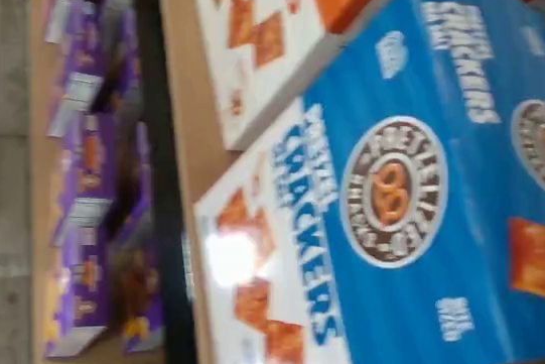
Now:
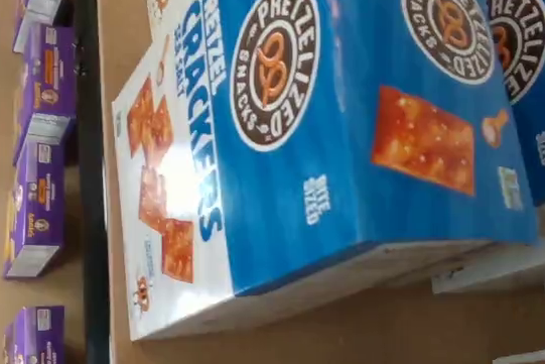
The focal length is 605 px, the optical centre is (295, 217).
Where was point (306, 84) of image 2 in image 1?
[432, 212]
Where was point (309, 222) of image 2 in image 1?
[447, 338]
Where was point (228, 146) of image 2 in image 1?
[343, 260]
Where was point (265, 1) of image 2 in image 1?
[377, 134]
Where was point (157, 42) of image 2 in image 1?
[249, 156]
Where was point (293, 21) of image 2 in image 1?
[412, 155]
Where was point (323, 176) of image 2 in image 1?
[463, 299]
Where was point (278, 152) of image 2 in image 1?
[403, 270]
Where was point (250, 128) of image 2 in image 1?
[368, 245]
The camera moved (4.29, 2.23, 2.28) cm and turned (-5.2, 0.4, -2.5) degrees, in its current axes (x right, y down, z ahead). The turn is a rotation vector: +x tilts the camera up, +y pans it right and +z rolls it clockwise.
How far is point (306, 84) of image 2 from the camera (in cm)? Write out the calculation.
In image 1: (432, 212)
Lens distortion: small
Without the rotation = (432, 212) rotated by (5.2, -0.4, 2.5) degrees = (429, 163)
Disparity in x = 429 - 306 = 123 px
Pixels from centre = 429 - 295 = 134 px
Depth = (focal length × move right - pixels from centre × move ahead) / disparity = (605 × 4.29 - 134 × 2.28) / 123 = (2595.45 - 305.52) / 123 = 2289.93 / 123 = 18.6 cm
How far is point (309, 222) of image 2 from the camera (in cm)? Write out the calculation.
In image 1: (447, 338)
Lens distortion: small
Without the rotation = (447, 338) rotated by (5.2, -0.4, 2.5) degrees = (436, 288)
Disparity in x = 436 - 309 = 127 px
Pixels from centre = 436 - 295 = 141 px
Depth = (focal length × move right - pixels from centre × move ahead) / disparity = (605 × 4.29 - 141 × 2.28) / 127 = (2595.45 - 321.48) / 127 = 2273.97 / 127 = 17.9 cm
